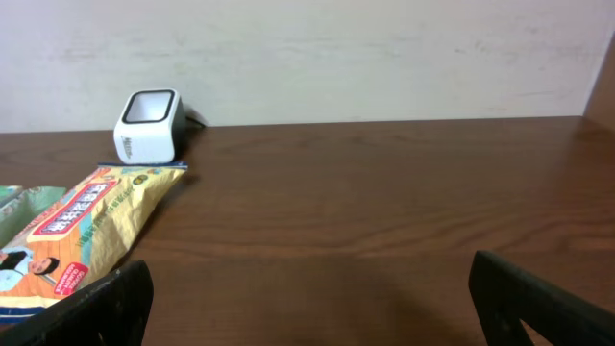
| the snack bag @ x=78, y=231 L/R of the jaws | left |
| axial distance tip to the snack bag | 171 millimetres |
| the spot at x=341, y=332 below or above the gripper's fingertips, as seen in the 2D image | below |
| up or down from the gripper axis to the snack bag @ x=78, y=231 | down |
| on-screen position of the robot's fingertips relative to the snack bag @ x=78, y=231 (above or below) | below |
